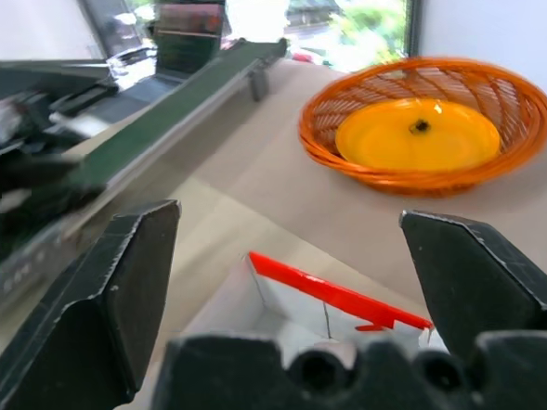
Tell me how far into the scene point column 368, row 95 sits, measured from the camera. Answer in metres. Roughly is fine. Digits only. 0.51
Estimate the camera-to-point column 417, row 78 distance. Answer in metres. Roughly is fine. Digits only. 0.47
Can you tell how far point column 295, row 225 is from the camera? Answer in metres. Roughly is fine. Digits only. 0.42
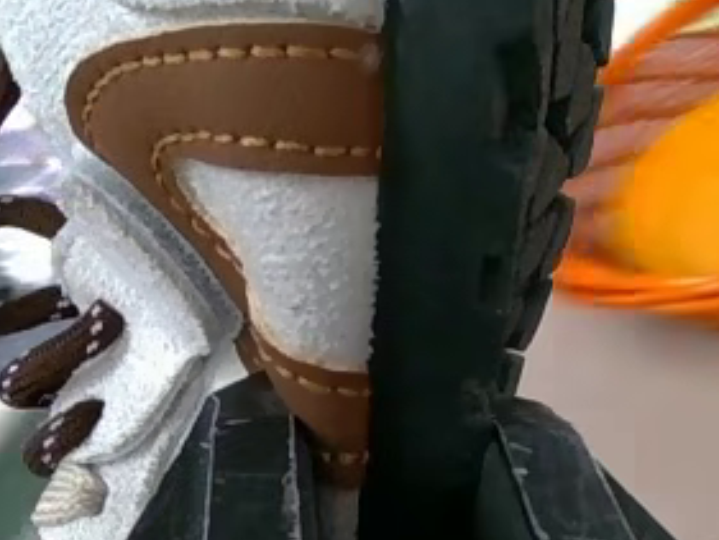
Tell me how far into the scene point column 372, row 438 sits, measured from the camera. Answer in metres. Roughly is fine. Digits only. 0.08
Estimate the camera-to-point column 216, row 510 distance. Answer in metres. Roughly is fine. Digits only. 0.07
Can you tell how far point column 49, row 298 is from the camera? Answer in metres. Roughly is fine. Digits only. 0.12
